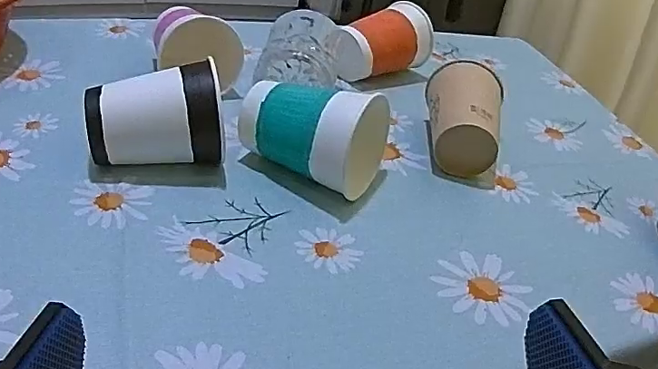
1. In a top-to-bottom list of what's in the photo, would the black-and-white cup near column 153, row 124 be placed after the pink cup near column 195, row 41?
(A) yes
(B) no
(A) yes
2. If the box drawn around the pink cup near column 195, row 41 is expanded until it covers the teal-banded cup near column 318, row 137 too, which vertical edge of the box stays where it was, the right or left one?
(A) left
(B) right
(A) left
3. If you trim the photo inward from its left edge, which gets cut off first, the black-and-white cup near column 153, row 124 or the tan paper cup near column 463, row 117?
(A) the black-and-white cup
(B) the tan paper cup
(A) the black-and-white cup
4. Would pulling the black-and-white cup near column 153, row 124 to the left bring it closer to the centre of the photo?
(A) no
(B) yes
(A) no
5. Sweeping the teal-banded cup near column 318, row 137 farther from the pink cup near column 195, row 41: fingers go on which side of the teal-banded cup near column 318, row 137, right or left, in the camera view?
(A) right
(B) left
(B) left
